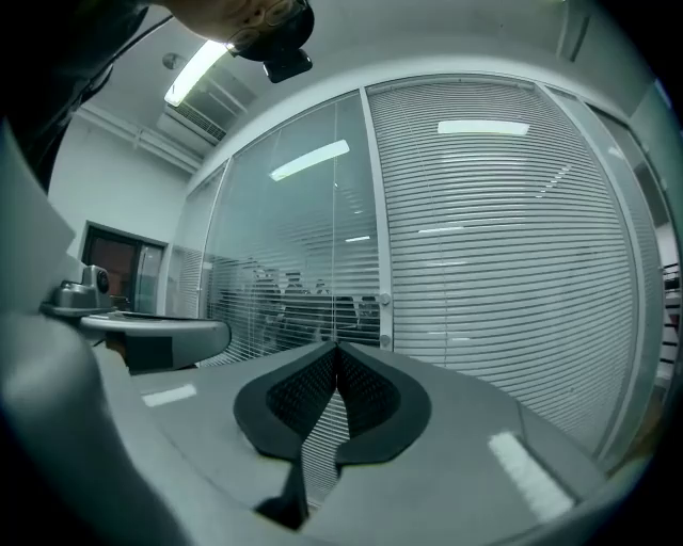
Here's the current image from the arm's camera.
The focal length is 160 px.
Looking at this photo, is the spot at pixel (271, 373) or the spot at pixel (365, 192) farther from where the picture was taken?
the spot at pixel (365, 192)
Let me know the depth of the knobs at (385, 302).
40.9 cm
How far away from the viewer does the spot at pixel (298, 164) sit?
66.5 cm
